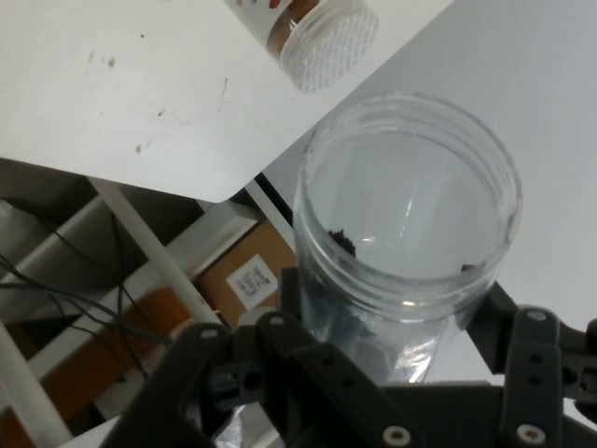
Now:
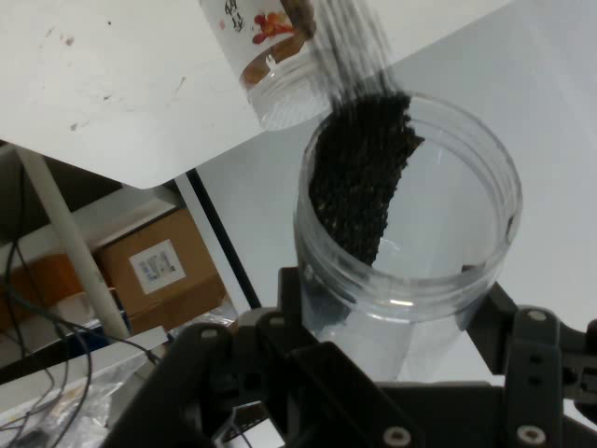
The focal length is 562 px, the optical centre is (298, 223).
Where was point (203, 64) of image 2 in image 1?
[241, 61]
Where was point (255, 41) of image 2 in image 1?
[271, 6]
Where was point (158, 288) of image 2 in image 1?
[258, 303]
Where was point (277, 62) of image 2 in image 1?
[297, 22]
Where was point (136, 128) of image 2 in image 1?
[195, 140]
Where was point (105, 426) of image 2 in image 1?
[241, 447]
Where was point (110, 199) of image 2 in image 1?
[195, 226]
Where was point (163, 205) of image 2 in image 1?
[245, 222]
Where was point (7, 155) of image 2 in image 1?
[99, 206]
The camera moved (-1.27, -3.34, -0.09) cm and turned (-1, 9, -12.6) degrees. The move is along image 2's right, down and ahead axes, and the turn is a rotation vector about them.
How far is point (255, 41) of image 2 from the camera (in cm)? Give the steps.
Same point in image 1: (271, 6)
Lens distortion: small
With the camera's turn undone = (271, 6) rotated by (1, -9, 12.6) degrees = (232, -19)
Disparity in y = -19 - 41 = -60 px
Pixels from centre = -19 - 223 = -242 px
Depth = (focal length · move down - pixels from centre · move ahead) / disparity = (562 · (-3.34) - (-242) · (-0.09)) / (-60) = (-1877.08 - 21.78) / (-60) = -1898.86 / (-60) = 31.6 cm
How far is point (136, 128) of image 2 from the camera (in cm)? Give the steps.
Same point in image 1: (195, 140)
Lens distortion: small
With the camera's turn undone = (195, 140) rotated by (1, -9, 12.6) degrees = (124, 95)
Disparity in y = 95 - 128 = -33 px
Pixels from centre = 95 - 223 = -128 px
Depth = (focal length · move down - pixels from centre · move ahead) / disparity = (562 · (-3.34) - (-128) · (-0.09)) / (-33) = (-1877.08 - 11.52) / (-33) = -1888.6 / (-33) = 57.2 cm
